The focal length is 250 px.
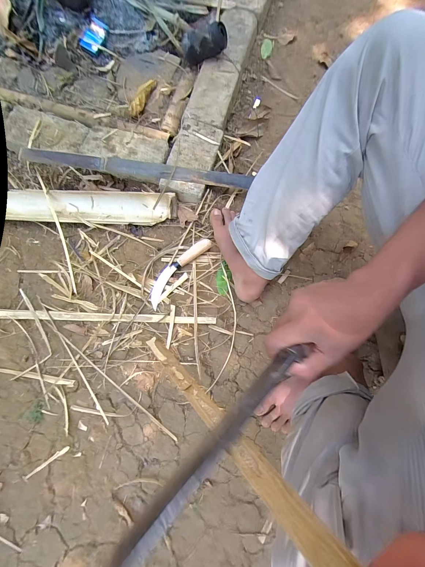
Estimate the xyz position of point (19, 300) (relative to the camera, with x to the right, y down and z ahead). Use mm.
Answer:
(-478, 41, 619)

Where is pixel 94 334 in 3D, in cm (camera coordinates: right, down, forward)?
(-27.5, 11.9, 58.5)

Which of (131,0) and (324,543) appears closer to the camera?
(324,543)

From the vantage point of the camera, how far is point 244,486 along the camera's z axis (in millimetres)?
535

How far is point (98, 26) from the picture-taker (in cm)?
87.9

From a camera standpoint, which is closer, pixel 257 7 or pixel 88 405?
pixel 88 405

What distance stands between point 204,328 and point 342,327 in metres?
0.373

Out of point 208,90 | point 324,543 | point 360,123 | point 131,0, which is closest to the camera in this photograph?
point 324,543

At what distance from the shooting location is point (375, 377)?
0.560m

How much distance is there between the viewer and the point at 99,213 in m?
0.641

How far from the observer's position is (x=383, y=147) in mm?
333

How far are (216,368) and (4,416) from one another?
494mm

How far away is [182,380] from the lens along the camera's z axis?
0.333m

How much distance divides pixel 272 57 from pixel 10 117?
808 mm

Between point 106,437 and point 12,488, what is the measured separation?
0.743ft

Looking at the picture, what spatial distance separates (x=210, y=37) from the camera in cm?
66.8

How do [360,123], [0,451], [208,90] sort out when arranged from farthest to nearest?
[208,90], [0,451], [360,123]

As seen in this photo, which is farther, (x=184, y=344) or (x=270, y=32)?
(x=270, y=32)

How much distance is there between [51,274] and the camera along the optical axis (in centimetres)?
63.0

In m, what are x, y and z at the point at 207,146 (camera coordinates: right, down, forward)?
(-0.014, -0.350, 0.640)

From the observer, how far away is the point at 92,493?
0.532m

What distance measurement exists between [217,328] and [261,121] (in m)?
0.597

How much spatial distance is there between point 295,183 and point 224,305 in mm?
303
